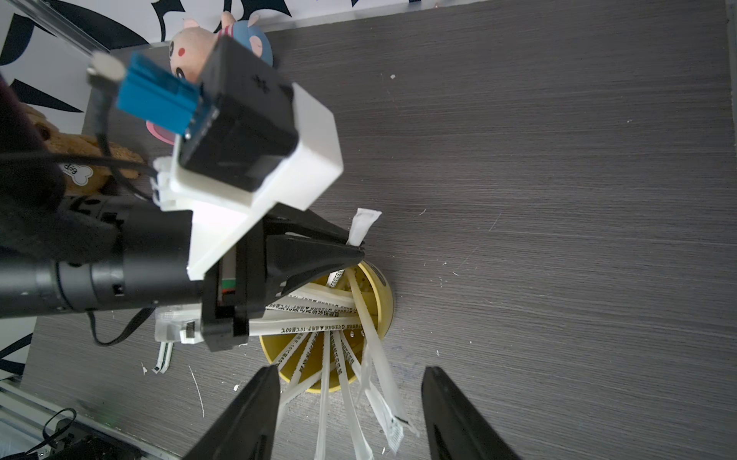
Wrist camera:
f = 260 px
- Going by depth from the camera, is the surface at column 188, row 311 the nearer one relative to the surface at column 78, row 241? Answer yes or no.
= no
- What's the z-distance of the surface at column 552, row 303 from the camera in millimetres? Number only.
= 306
- For this image, is the camera closer to the surface at column 205, row 406 or not, when compared with the surface at column 615, row 173? Answer yes or no.
= no
- Estimate depth: the surface at column 397, row 104. (Unit: millimetres) Number only.
= 398
